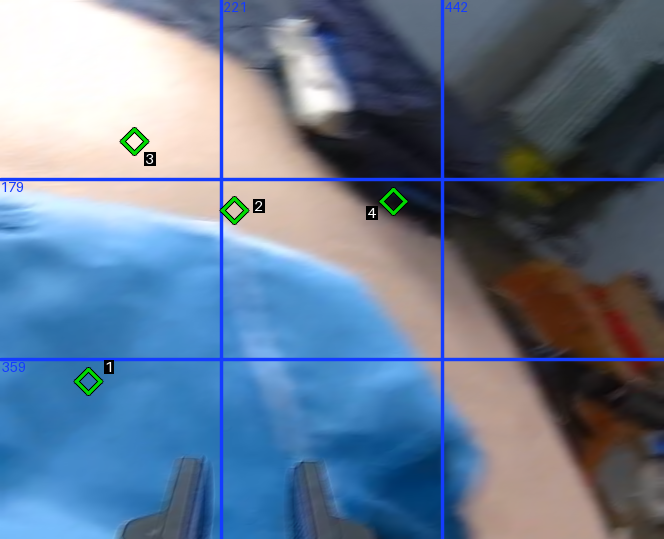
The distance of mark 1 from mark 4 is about 21 inches.
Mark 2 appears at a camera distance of 17 inches.
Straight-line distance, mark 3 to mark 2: 4 inches.
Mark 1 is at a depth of 8 inches.
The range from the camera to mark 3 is 16 inches.
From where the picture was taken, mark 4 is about 27 inches away.
